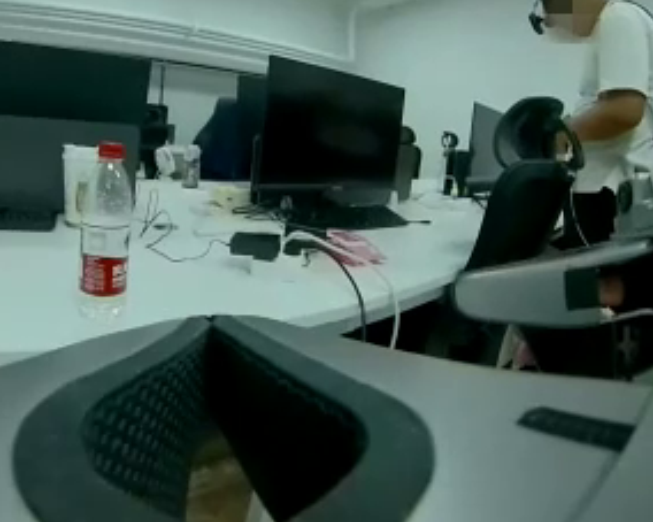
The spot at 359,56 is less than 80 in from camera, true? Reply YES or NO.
NO
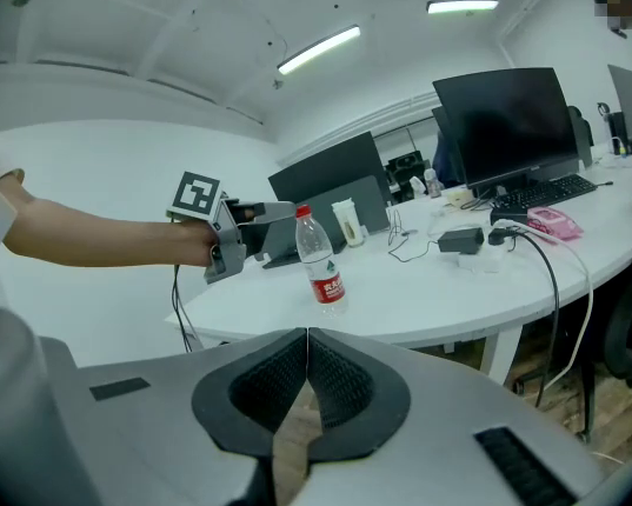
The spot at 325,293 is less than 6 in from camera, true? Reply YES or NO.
NO
